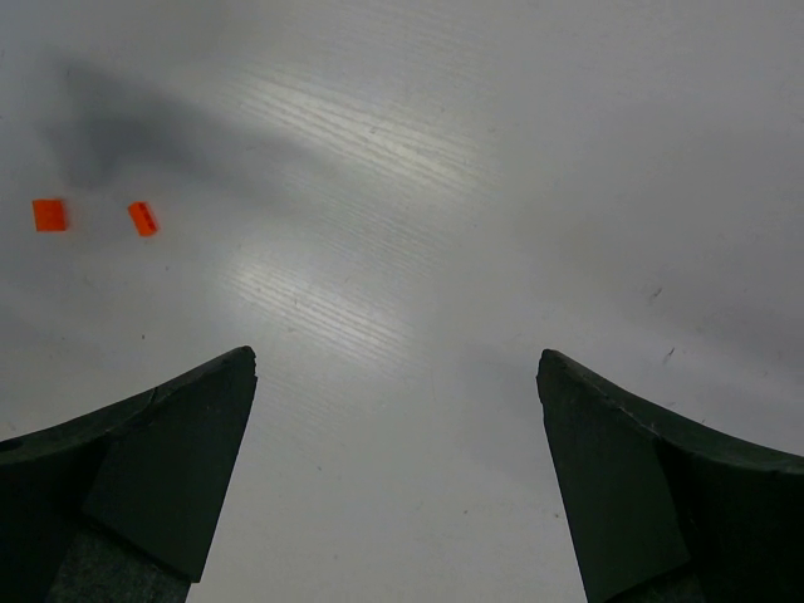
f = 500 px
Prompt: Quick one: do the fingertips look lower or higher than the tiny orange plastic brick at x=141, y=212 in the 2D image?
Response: Lower

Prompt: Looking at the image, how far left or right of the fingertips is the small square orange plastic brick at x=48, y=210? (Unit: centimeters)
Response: Left 27.3 centimeters

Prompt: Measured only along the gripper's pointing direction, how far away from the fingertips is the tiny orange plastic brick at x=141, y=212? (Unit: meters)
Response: Around 0.193 meters

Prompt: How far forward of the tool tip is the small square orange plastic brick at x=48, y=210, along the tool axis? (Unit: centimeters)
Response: Around 20.6 centimeters

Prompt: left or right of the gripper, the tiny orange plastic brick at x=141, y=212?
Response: Left

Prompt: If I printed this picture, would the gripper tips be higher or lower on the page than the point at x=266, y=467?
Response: Higher

